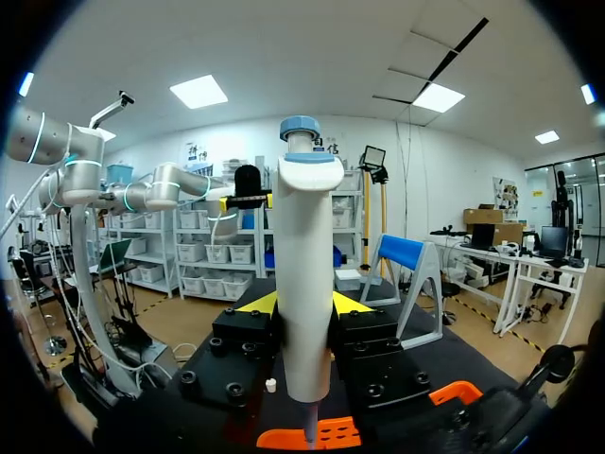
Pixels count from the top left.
how far between pixel [212, 319] and pixel [147, 145]
Answer in m.
Approximately 3.35 metres
I'm trying to figure out if pixel [212, 319] or pixel [459, 125] is closer to the camera. Which?
Pixel [212, 319]
depth from camera for pixel [253, 185]
Answer in m.
Approximately 0.47 metres
Depth of pixel [142, 147] from the viewer? Answer in m.
Approximately 2.70 metres
Say the depth of pixel [320, 82]. Answer in m.
Approximately 1.90 metres
